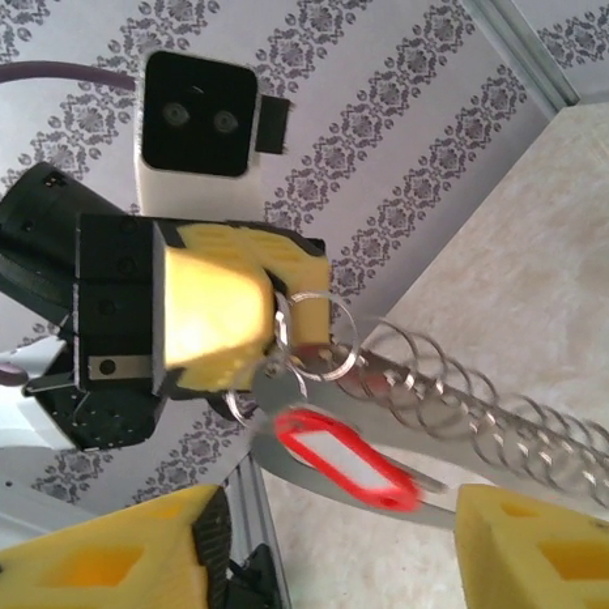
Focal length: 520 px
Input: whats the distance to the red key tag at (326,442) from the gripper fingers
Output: 3.9 centimeters
